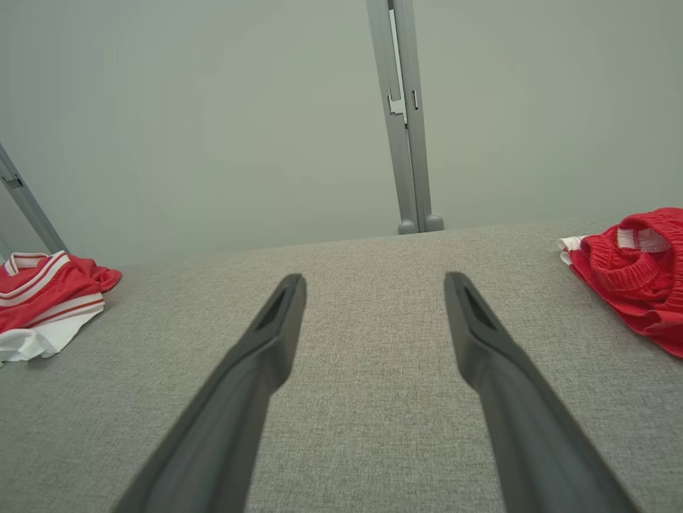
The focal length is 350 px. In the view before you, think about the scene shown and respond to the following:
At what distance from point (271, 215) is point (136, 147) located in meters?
0.307

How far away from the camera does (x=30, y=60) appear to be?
677mm

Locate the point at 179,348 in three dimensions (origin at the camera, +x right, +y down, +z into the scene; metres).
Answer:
(-0.143, 0.081, 0.317)

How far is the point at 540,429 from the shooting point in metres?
0.060

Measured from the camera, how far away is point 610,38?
49.4cm

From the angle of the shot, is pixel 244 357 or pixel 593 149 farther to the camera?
pixel 593 149

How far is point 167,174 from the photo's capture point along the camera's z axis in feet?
2.493

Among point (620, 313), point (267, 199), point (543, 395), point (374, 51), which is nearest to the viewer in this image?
point (543, 395)

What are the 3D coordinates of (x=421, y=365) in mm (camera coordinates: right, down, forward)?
(56, 76, 240)

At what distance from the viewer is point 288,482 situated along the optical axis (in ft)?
0.634

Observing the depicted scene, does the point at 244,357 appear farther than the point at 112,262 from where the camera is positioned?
No

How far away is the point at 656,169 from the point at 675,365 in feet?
1.879

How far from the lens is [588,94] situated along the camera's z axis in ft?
1.791

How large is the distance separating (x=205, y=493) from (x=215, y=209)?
2.577 feet

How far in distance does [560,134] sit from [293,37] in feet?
1.630

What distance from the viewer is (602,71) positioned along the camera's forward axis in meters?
0.522

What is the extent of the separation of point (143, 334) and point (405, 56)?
0.567 meters

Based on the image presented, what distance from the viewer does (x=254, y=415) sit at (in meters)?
0.072

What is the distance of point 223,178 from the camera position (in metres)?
0.745

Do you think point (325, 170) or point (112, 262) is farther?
point (112, 262)

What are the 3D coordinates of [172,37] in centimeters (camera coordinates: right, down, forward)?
(-30.0, -38.9, 62.3)

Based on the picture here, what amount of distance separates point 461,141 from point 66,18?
75.6 cm

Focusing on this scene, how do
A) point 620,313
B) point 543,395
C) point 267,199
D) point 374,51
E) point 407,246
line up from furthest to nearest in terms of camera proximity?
1. point 267,199
2. point 374,51
3. point 407,246
4. point 620,313
5. point 543,395
